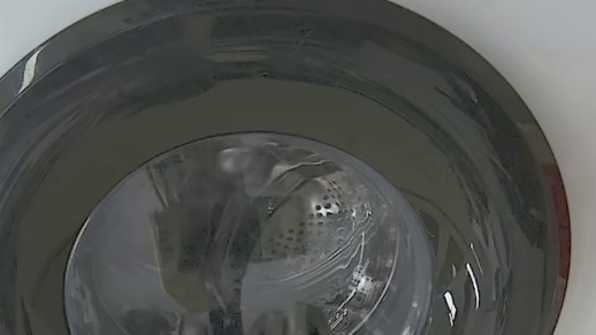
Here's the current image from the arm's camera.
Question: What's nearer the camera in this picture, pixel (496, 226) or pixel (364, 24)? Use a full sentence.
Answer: Between pixel (496, 226) and pixel (364, 24), the one closer to the camera is pixel (364, 24).

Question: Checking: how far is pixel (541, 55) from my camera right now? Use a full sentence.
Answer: The range from the camera to pixel (541, 55) is 415 mm.

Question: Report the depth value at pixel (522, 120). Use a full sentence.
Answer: The estimated depth of pixel (522, 120) from the camera is 404 mm.

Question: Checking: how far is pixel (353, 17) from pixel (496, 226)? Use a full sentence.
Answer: Taking depth into account, pixel (353, 17) and pixel (496, 226) are 194 mm apart.

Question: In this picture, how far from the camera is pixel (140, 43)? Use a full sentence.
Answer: The camera is separated from pixel (140, 43) by 372 mm.

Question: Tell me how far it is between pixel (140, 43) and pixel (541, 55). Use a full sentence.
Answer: The estimated distance from pixel (541, 55) to pixel (140, 43) is 270 mm.

